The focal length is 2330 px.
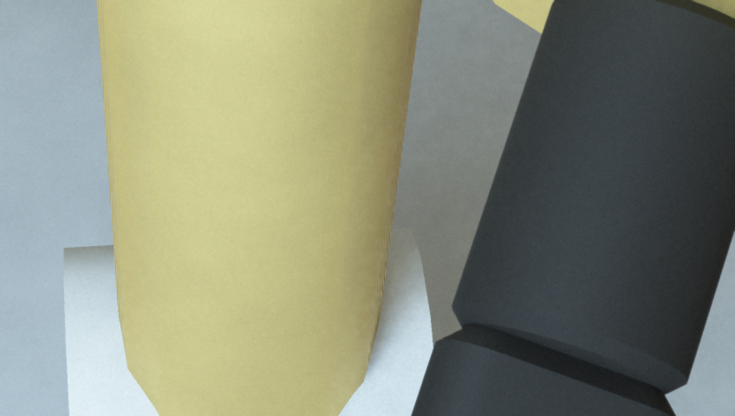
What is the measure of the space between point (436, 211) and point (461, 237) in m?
0.018

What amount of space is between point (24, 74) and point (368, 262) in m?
0.416

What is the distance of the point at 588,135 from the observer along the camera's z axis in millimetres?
426

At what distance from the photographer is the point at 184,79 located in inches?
21.75

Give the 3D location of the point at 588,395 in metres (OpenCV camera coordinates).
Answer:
(0.041, 0.034, 0.427)

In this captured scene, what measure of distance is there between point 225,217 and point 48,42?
18.43 inches

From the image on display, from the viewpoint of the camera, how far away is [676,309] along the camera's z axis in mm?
425

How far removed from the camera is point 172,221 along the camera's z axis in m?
0.613

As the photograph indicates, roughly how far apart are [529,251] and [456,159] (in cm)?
59.1

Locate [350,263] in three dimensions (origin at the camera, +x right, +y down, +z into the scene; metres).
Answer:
(-0.005, 0.015, 0.642)

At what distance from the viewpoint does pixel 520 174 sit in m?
0.433

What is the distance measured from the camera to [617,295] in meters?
0.419

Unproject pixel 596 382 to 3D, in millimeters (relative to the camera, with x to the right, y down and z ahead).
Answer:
(42, 32, 429)

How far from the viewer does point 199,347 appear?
26.25 inches

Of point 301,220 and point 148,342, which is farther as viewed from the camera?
point 148,342

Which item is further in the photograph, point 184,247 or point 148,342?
point 148,342

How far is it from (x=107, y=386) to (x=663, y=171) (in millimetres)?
333

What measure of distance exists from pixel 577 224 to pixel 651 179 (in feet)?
0.052

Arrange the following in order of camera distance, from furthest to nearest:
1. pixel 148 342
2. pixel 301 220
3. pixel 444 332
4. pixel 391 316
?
1. pixel 444 332
2. pixel 391 316
3. pixel 148 342
4. pixel 301 220

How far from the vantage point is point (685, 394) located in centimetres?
93.8

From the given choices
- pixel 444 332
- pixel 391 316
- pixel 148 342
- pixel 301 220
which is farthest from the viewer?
pixel 444 332

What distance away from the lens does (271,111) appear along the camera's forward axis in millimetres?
557

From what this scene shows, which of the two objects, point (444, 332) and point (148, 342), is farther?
point (444, 332)
